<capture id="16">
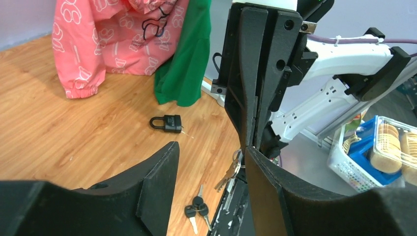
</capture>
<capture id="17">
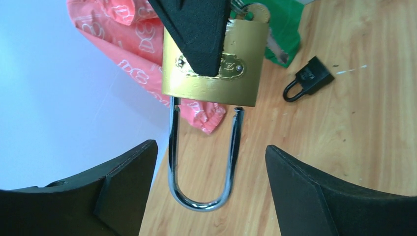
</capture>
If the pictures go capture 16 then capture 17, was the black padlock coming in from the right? no
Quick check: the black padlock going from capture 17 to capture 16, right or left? left
